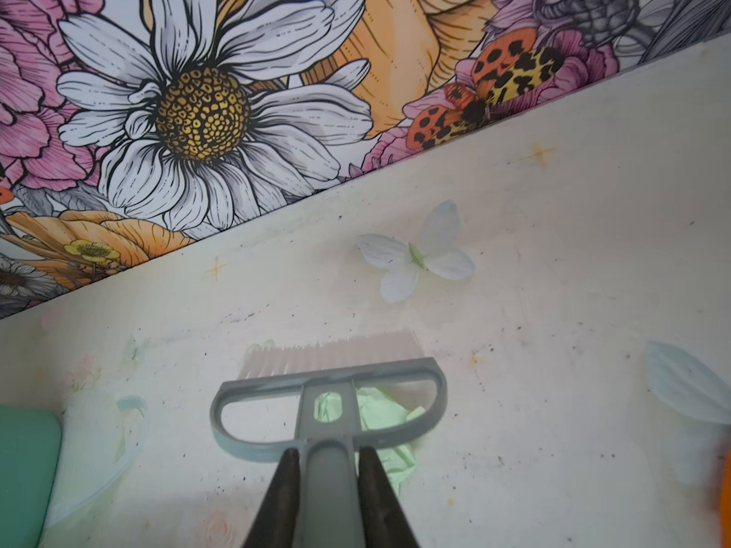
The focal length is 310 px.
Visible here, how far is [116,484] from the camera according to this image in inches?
11.86

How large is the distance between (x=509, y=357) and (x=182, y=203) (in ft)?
1.283

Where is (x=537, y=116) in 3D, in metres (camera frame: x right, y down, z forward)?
(0.168, -0.146, 0.338)

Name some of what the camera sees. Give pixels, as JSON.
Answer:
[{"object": "brush", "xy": [327, 403]}, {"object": "pale green scrap", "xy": [378, 423]}]

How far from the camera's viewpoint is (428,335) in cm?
28.1

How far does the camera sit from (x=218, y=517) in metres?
0.263

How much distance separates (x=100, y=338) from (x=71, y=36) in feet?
1.138

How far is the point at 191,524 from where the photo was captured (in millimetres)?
267

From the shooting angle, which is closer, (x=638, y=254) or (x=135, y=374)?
(x=638, y=254)

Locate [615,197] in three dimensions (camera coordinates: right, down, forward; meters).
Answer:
(0.205, -0.058, 0.287)

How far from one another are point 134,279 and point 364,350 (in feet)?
1.200

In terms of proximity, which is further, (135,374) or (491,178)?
(135,374)

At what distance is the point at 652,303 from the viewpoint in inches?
9.87

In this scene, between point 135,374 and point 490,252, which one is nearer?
point 490,252

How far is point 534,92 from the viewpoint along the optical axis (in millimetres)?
353

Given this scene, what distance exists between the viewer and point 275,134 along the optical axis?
1.043ft

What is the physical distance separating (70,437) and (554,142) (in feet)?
2.088

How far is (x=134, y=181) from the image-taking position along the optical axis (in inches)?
12.82
